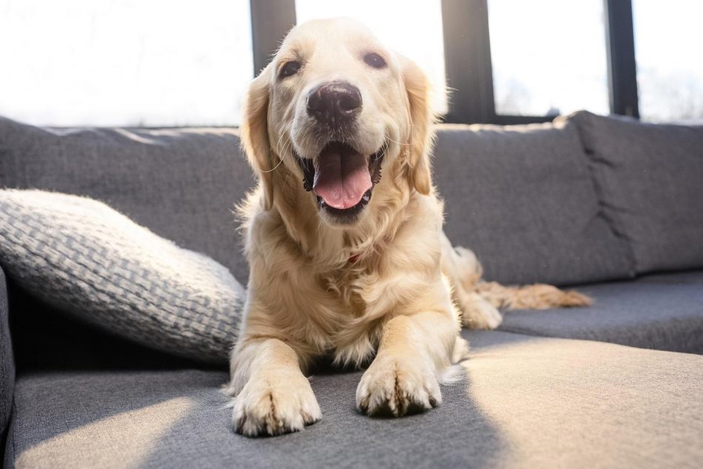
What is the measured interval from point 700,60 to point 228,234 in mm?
4276

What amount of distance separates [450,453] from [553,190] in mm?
2299

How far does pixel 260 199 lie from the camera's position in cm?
168

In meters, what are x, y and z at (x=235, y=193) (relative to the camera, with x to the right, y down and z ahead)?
(-0.44, -0.16, 2.28)

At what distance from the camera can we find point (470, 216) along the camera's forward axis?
104 inches

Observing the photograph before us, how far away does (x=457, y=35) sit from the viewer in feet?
11.9

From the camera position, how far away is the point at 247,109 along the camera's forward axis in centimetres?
171

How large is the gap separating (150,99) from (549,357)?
231cm

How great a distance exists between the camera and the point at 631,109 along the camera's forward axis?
4229mm

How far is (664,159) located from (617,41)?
152 centimetres

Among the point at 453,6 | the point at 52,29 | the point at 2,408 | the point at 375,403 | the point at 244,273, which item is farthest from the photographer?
the point at 453,6

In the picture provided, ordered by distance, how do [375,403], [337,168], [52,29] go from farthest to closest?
[52,29]
[337,168]
[375,403]

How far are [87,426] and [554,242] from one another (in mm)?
2196

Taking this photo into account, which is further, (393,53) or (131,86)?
(131,86)

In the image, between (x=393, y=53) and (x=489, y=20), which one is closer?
(x=393, y=53)

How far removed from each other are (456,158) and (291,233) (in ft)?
4.45

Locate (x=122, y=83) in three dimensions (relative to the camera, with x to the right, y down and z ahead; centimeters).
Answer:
(-109, -72, 285)

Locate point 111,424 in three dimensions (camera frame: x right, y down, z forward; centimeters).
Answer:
(-42, 33, 105)

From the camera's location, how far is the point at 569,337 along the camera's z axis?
1.72m

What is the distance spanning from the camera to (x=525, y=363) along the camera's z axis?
1288 millimetres

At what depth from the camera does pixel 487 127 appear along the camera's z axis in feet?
9.76

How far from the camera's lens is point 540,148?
9.49 feet

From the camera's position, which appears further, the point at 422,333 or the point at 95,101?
the point at 95,101
